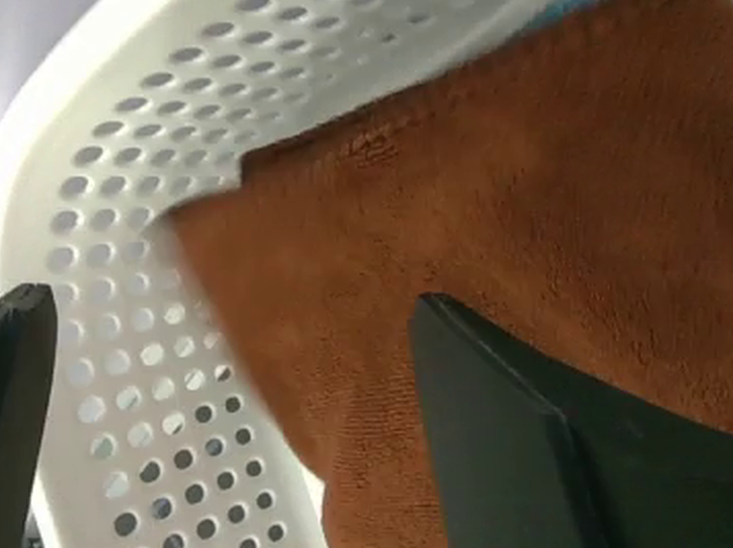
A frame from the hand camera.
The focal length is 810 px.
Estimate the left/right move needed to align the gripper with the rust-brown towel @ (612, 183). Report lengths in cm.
right 8.0
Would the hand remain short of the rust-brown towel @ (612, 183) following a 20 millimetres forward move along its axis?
Yes
